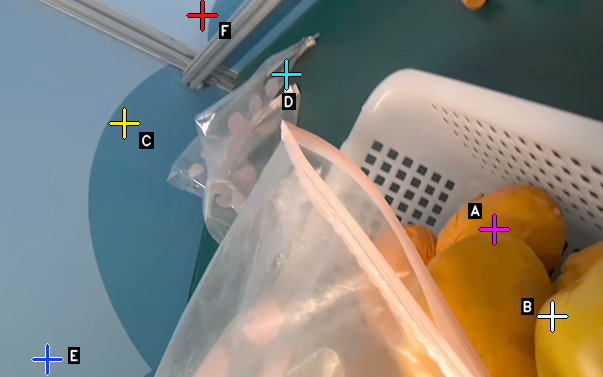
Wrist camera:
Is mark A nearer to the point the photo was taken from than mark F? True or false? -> true
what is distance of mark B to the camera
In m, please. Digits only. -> 0.152
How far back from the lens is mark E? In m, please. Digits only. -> 0.747
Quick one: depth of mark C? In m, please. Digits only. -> 0.865
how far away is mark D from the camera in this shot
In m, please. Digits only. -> 0.680
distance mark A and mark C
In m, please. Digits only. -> 0.777
